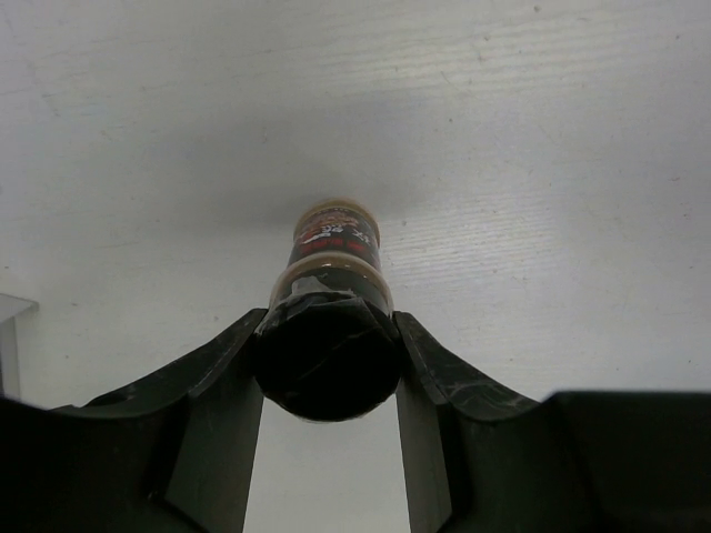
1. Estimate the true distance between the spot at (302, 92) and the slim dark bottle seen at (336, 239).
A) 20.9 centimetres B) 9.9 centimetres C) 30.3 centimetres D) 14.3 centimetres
B)
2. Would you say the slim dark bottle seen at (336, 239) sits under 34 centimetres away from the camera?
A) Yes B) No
A)
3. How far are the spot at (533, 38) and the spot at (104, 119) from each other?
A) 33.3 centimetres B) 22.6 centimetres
B)
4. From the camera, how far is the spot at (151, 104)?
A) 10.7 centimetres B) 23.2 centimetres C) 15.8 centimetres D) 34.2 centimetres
B)
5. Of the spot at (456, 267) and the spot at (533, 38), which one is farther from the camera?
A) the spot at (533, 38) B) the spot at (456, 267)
B)
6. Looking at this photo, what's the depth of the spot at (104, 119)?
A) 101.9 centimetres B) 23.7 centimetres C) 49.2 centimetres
B)
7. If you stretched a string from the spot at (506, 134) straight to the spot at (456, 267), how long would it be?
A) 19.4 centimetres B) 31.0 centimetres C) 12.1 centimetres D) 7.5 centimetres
D)
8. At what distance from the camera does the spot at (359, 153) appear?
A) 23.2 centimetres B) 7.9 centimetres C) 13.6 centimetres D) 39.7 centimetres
A)
